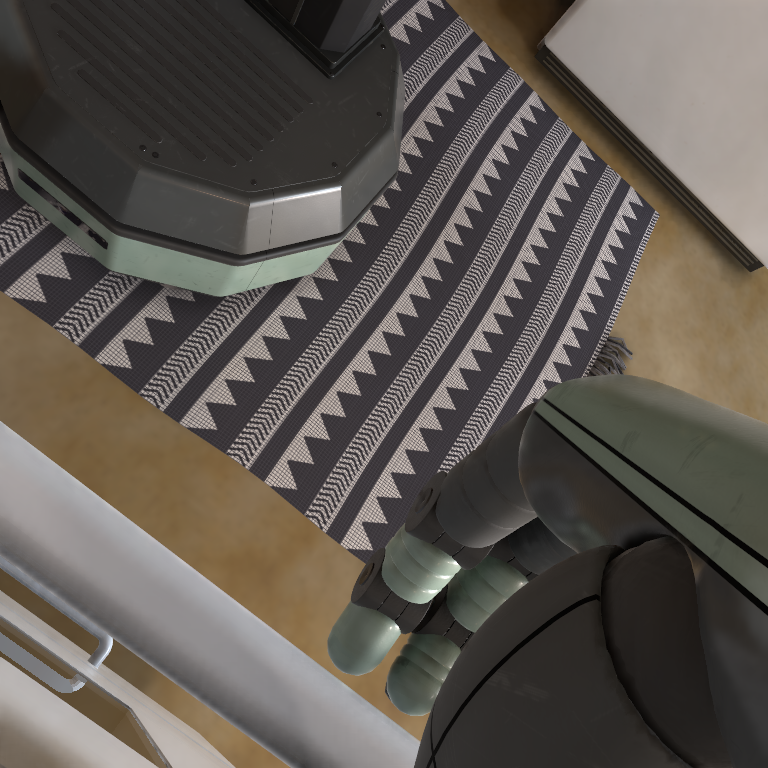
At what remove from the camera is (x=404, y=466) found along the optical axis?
1137 mm

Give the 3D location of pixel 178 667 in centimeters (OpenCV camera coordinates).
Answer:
(-4.6, 6.3, 15.6)

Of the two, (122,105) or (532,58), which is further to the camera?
(532,58)

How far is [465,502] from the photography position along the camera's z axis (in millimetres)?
175

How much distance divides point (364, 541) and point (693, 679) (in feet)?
3.35

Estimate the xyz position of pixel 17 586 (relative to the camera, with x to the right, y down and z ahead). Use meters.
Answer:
(-0.456, 0.252, 0.878)

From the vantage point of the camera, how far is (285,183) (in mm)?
885

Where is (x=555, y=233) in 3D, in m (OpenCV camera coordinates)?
(0.344, -0.302, 1.413)

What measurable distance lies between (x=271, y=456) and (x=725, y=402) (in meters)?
0.99

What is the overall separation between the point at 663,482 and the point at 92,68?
900mm

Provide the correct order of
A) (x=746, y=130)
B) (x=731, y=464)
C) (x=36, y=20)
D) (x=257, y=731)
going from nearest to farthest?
(x=731, y=464) → (x=257, y=731) → (x=36, y=20) → (x=746, y=130)

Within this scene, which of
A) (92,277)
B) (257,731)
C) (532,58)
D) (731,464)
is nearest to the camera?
(731,464)

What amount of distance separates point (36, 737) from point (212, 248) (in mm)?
789

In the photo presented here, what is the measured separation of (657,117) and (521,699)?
5.027ft

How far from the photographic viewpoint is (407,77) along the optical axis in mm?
1363

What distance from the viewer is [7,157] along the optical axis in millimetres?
904

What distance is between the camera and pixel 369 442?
1123 mm

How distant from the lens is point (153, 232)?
2.878 feet

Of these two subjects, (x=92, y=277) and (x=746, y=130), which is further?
(x=746, y=130)

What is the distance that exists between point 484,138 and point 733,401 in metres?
0.76

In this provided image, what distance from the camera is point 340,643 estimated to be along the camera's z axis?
0.20 metres

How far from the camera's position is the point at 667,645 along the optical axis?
0.266ft

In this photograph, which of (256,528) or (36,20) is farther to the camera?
(256,528)
